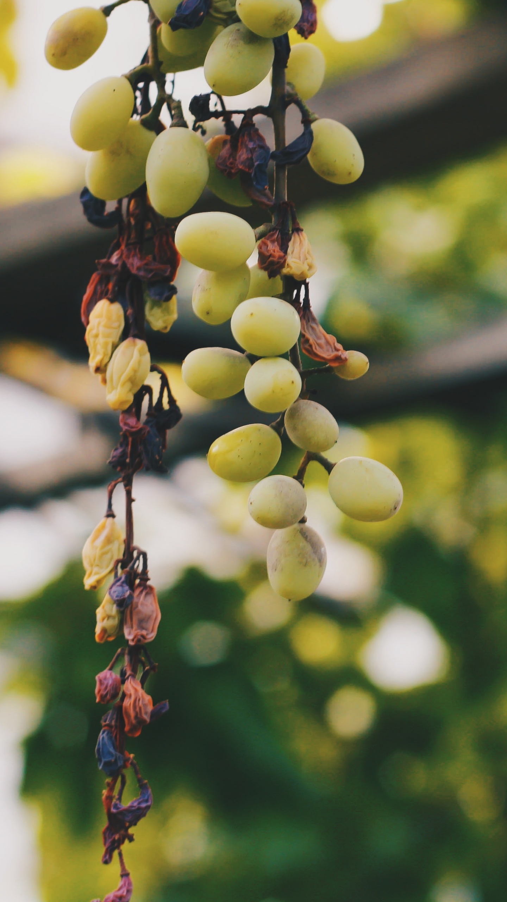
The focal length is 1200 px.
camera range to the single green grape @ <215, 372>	321 mm
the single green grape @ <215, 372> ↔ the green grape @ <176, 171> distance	53 mm
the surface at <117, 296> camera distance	342 mm
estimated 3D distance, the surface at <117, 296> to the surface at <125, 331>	10 mm
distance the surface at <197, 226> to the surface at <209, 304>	22 mm
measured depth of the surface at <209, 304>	319 mm
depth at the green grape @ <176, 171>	314 mm
